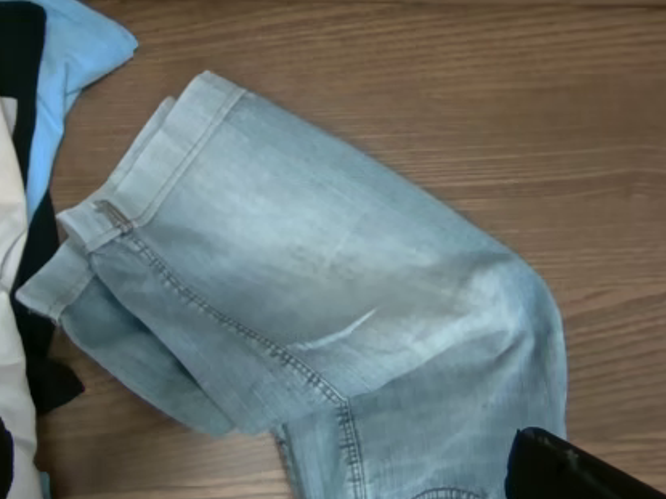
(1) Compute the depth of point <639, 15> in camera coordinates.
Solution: 52.4 cm
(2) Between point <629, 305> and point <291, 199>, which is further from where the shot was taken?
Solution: point <629, 305>
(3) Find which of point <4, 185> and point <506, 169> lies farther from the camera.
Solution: point <506, 169>
